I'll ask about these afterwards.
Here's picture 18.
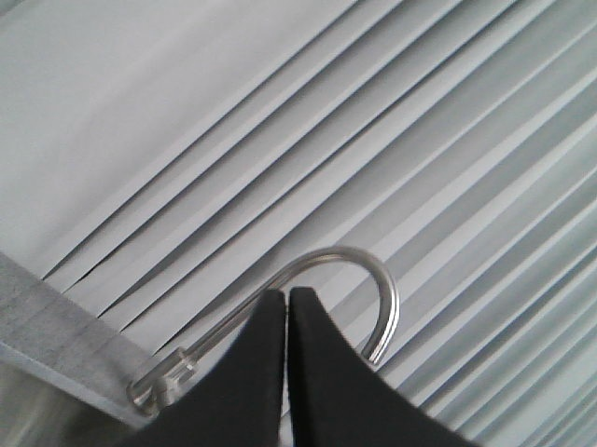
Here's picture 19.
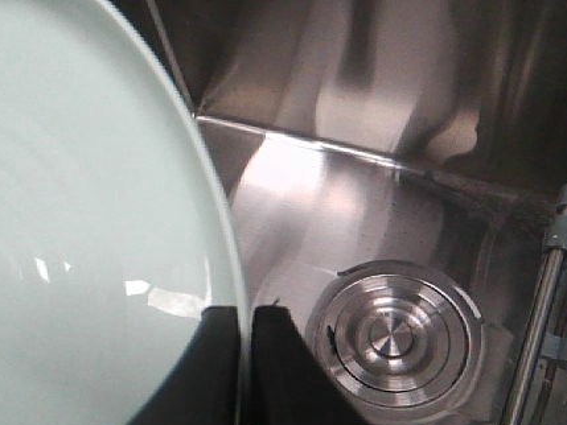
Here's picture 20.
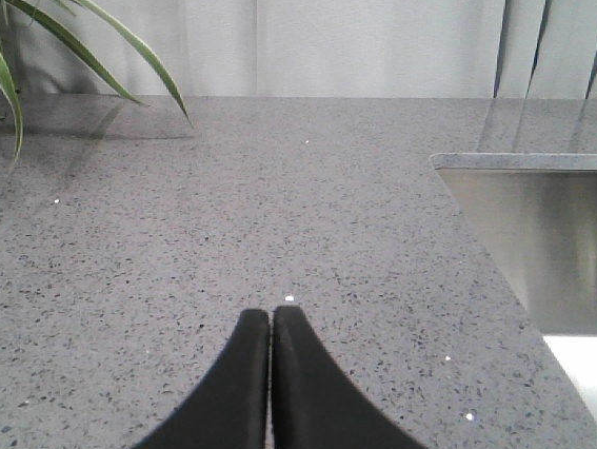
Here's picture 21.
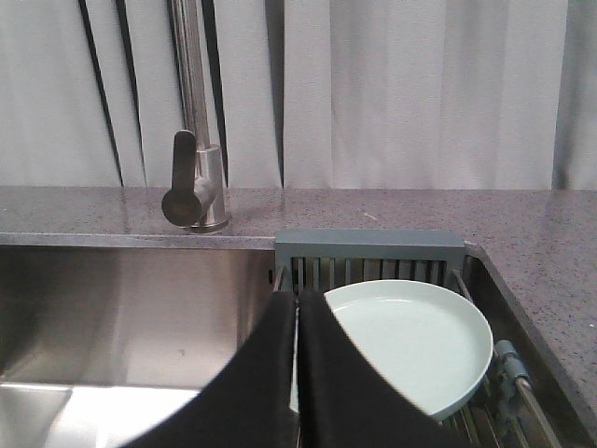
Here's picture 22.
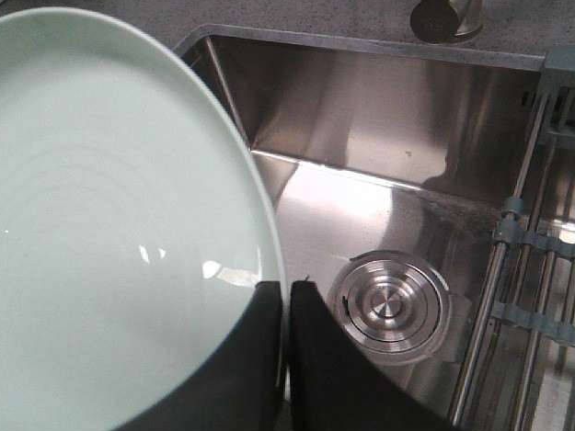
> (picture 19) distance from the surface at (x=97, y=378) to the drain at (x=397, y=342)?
38.9 cm
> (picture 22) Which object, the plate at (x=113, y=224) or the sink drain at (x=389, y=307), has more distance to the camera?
the sink drain
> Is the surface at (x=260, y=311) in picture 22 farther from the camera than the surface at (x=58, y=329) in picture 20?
no
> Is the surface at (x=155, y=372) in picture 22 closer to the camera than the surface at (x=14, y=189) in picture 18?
yes
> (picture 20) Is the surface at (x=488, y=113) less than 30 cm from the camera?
no
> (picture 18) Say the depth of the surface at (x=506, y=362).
110.6 cm
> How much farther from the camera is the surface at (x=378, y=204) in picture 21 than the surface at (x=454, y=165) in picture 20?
8.8 cm
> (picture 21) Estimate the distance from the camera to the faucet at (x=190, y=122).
49.6 cm
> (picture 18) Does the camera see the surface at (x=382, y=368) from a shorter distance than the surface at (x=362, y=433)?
no
